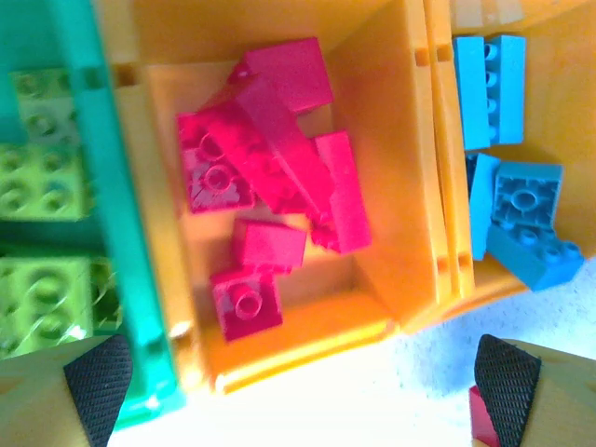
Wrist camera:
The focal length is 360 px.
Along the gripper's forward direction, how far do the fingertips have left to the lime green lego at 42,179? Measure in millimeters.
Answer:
74 millimeters.
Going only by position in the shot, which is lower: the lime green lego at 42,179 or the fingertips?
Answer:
The fingertips.
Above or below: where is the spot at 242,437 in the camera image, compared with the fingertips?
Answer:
Below.
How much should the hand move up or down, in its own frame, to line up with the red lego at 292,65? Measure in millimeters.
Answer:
Up: 61 millimeters.
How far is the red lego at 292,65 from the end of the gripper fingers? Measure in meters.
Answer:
0.14 meters.
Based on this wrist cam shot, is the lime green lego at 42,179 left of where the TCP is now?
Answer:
Yes.
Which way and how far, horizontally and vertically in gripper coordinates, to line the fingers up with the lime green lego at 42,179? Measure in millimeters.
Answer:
Left: 111 millimeters, then up: 20 millimeters.
